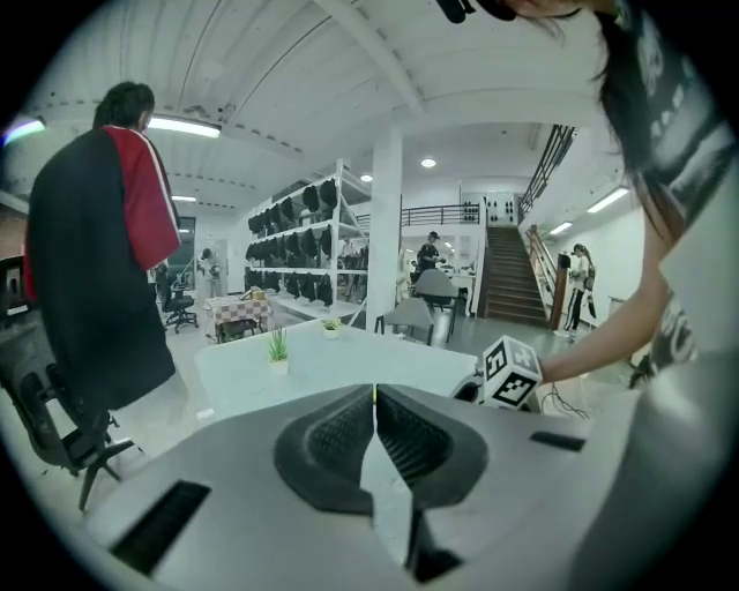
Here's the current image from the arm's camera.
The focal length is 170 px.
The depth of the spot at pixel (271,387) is 0.37 m.
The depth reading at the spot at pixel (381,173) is 1.60 m.
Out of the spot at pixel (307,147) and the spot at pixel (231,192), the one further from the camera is the spot at pixel (231,192).
